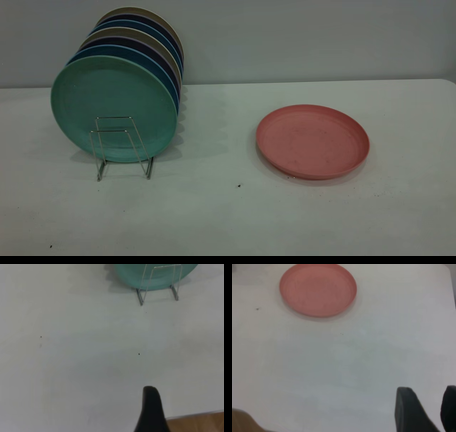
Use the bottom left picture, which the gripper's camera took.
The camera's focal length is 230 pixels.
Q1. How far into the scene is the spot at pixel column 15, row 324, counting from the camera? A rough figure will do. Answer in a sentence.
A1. It's about 0.52 m away.

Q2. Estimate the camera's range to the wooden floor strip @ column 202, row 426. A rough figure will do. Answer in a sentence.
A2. The wooden floor strip @ column 202, row 426 sits about 0.40 m away.

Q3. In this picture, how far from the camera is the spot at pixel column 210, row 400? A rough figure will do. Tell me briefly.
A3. Around 0.42 m.

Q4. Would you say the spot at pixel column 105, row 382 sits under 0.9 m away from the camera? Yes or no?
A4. Yes.

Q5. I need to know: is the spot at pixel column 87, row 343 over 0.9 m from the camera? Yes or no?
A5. No.

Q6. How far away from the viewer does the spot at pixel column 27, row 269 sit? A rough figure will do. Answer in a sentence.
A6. It's roughly 0.60 m from the lens.

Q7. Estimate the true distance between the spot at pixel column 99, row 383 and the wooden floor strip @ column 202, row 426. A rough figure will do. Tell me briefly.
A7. About 0.20 m apart.

